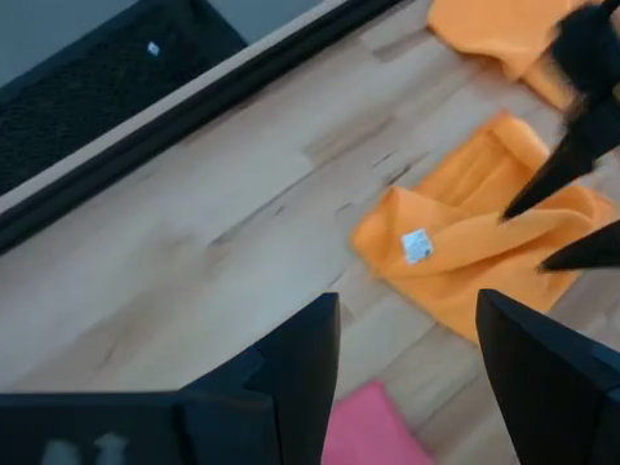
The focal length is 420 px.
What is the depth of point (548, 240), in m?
0.359
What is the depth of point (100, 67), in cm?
67.7
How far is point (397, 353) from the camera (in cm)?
35.2
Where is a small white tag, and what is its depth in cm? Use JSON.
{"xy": [417, 244], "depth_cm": 35.3}
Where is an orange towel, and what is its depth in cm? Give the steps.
Location: (488, 256)
Opposite edges: (429, 177), (557, 297)
Apparent size = √((557 − 429)² + (297 − 177)²) = 175 px
True size ≈ 15.6 cm
Depth = focal length × true size / apparent size = 420 × 15.6 / 175 = 37.4 cm
